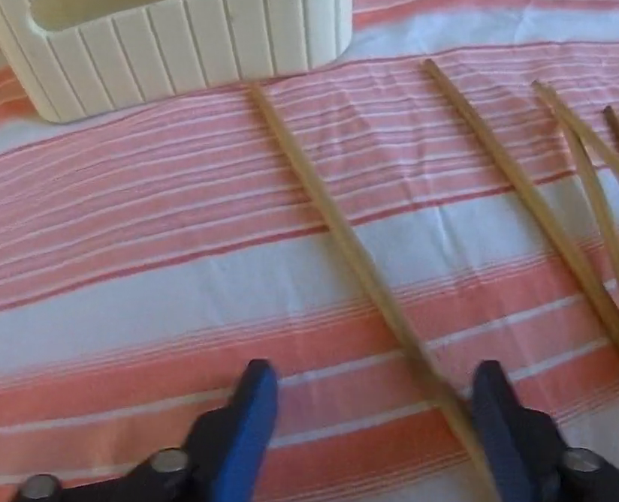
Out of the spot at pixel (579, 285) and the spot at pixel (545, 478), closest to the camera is the spot at pixel (545, 478).
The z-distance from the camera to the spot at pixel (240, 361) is 130 millimeters.
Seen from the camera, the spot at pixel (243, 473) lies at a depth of 85 millimeters.
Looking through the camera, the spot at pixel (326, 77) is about 186 millimeters away.
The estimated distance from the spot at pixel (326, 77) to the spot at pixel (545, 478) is 169 millimeters.
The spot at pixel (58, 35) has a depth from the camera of 151 millimeters.
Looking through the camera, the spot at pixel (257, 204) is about 156 millimeters away.
